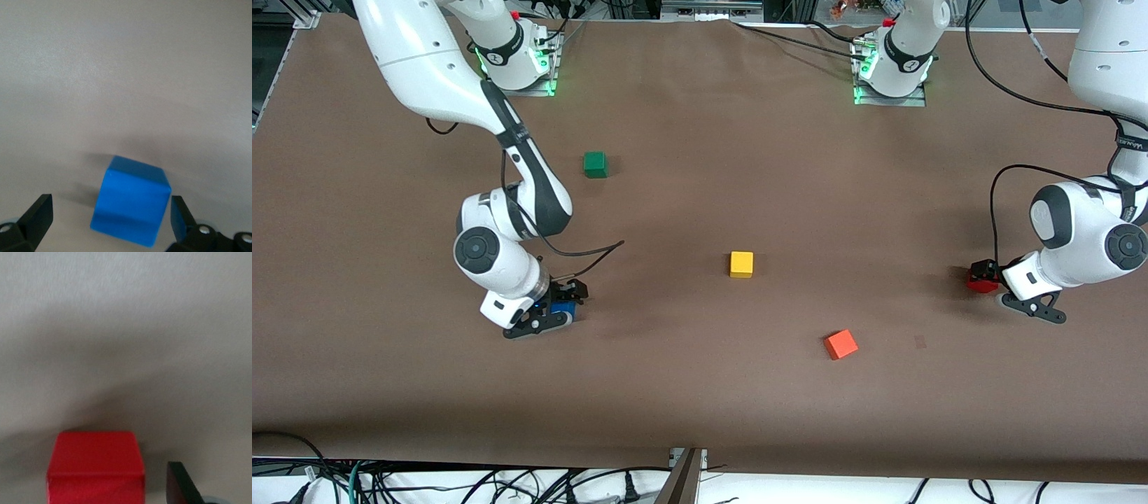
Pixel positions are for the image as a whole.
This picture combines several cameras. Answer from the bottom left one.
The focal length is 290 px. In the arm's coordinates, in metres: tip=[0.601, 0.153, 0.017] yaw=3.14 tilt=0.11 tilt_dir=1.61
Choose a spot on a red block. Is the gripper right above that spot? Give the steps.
Red block: pixel (95, 483)
Going straight down, the gripper lands at: (81, 468)
Offset right in the image ≈ 0.009 m
Offset up in the image ≈ 0.008 m, after correcting for the viewing angle (in raw pixels, the point is below the landing spot)
Image right, in the arm's axes = (cos(yaw), sin(yaw)) = (cos(3.14), sin(3.14)) = (-1.000, 0.002)
Image up, in the arm's axes = (-sin(yaw), cos(yaw)) = (-0.002, -1.000)
Move = offset right · image right + offset up · image up = 0.009 · (-1.000, 0.002) + 0.008 · (-0.002, -1.000) = (-0.009, -0.008) m
New position = tip + move = (0.601, 0.153) + (-0.009, -0.008) = (0.592, 0.145) m
Length of the move = √((-0.009)² + (-0.008)²) = 0.012 m
Lined up (within 0.02 m)? 0.012 < 0.02, so yes
